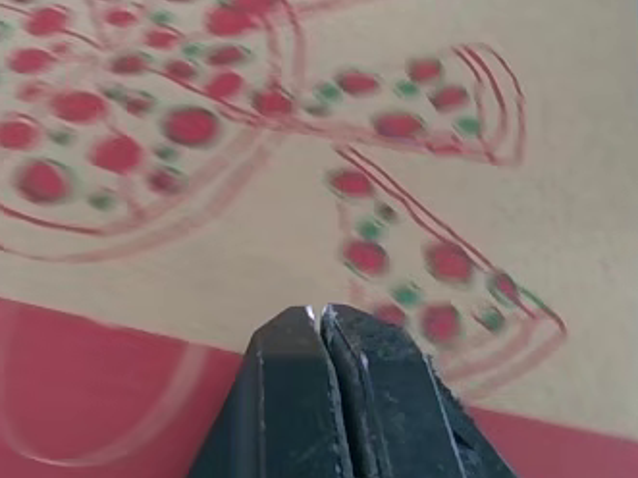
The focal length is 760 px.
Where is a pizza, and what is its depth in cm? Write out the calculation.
Position in the image: (415, 276)
Edges: (338, 207), (525, 369)
Span in the image = sqrt((525 - 338)^2 + (369 - 207)^2) = 247 px
Actual span: about 4.0 cm
Distance from the camera = focal length * actual span / span in the image = 760 * 4.0 / 247 = 12.3 cm
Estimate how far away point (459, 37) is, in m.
0.158
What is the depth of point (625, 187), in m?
0.129
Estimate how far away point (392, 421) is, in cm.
6.8
